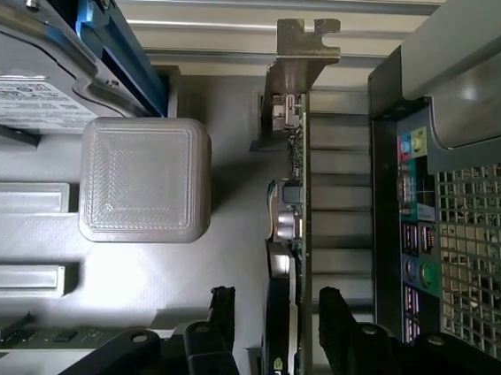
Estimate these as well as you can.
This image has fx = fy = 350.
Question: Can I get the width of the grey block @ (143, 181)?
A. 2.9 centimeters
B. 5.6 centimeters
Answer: A

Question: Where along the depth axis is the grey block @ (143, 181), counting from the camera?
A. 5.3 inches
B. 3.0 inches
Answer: B

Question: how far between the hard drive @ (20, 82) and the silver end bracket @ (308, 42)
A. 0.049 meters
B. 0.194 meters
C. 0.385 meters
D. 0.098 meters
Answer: D

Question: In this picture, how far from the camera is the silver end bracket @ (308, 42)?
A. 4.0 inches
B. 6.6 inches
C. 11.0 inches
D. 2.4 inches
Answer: A

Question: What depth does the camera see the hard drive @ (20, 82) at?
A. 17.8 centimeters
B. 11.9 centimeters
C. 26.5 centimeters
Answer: B

